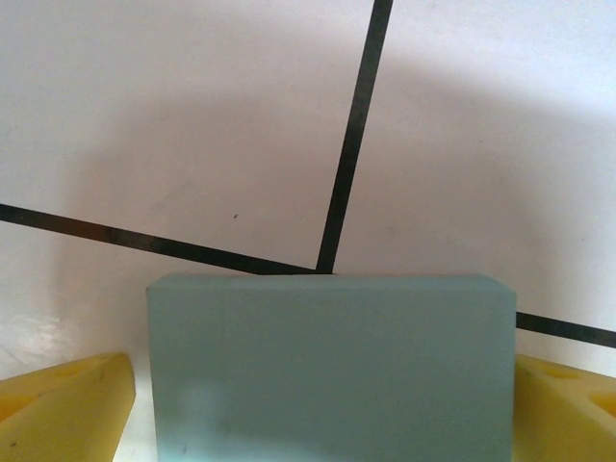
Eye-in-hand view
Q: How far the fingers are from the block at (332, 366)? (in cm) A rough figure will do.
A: 2 centimetres
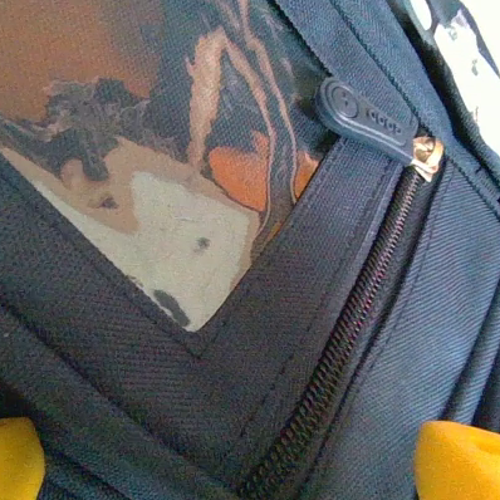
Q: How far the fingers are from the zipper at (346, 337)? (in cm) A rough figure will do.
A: 5 centimetres
